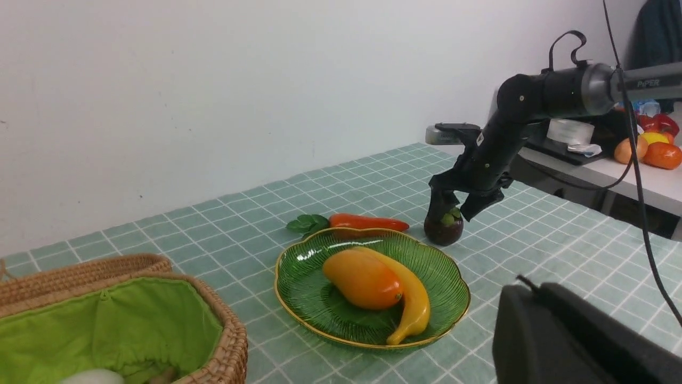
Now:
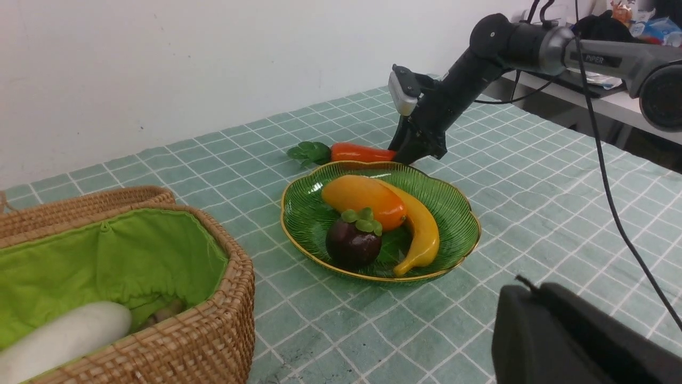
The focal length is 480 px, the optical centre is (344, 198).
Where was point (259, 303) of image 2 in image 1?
[251, 371]
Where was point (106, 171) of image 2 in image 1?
[105, 239]
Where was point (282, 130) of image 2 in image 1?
[278, 198]
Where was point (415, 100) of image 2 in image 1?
moved
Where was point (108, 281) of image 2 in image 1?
[103, 349]
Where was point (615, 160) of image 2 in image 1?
[598, 226]
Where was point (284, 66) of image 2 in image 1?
[280, 137]
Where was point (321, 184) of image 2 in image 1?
[314, 251]
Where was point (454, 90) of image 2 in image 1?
moved
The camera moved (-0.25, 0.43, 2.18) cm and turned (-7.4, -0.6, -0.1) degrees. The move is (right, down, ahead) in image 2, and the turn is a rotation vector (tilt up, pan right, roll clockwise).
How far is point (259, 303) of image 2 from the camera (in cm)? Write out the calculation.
Match in image 1: (251, 371)
Lens distortion: small
With the camera's turn undone = (251, 371) rotated by (7.4, 0.6, 0.1) degrees = (259, 303)
Disparity in x = 259 - 259 = 0 px, too small to triangulate
Estimated depth ≈ 49.0 cm
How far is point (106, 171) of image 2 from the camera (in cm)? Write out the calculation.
Match in image 1: (105, 239)
Lens distortion: small
With the camera's turn undone = (105, 239) rotated by (7.4, 0.6, 0.1) degrees = (112, 176)
Disparity in x = 112 - 106 = 6 px, too small to triangulate
Estimated depth ≈ 67.1 cm
